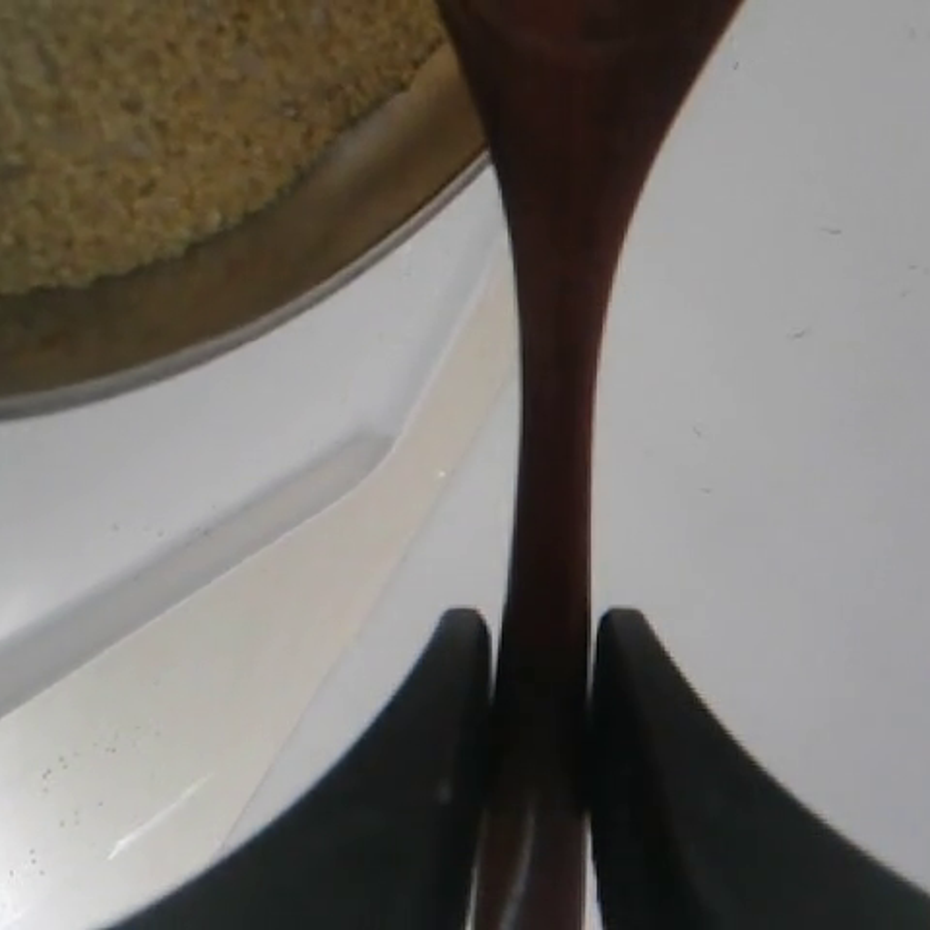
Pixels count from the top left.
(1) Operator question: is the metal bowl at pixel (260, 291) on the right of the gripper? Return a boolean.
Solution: false
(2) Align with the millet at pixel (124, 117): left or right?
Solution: left
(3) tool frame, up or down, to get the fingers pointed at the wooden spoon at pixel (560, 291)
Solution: up
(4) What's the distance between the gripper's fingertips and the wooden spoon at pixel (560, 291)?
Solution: 4.8 cm
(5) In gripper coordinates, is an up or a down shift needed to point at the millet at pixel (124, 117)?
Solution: up
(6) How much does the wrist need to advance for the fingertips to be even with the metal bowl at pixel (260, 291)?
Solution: 1.8 cm
